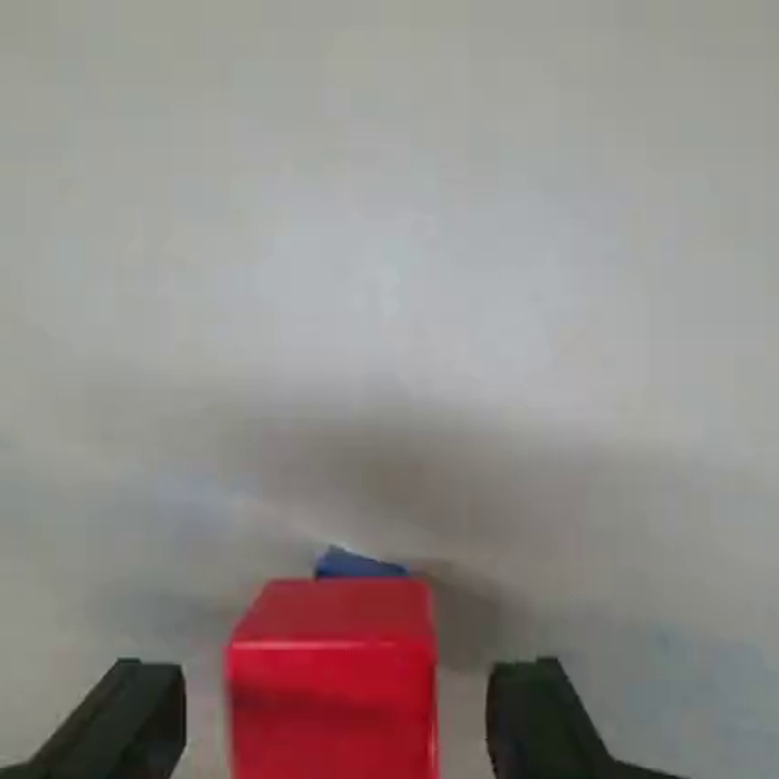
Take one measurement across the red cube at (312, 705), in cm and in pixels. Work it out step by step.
Real size ≈ 4.7 cm
Opposite edges: (229, 705), (434, 705)
Size in pixels = 434 − 229 = 205 px
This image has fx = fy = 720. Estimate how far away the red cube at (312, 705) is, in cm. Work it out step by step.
Distance = focal length × real size / size in pixels = 720 × 4.7 / 205 = 16.5 cm
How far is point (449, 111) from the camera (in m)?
0.25
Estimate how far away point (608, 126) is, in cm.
24.9
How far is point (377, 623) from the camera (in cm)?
17.5
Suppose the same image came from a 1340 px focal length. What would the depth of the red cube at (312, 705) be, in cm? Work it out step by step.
Distance = focal length × real size / size in pixels = 1340 × 4.7 / 205 = 30.7 cm
